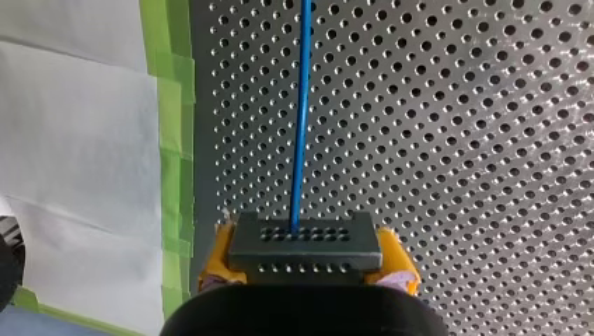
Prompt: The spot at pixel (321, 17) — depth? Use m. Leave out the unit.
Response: 0.362

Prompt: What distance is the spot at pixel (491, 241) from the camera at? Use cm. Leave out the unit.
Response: 43.1

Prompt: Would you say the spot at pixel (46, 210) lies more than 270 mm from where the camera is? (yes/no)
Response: yes

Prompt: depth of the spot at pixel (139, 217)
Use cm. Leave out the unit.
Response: 54.1

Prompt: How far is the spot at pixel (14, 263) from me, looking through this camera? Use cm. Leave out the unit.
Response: 67.5

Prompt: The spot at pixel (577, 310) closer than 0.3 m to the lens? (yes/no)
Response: no

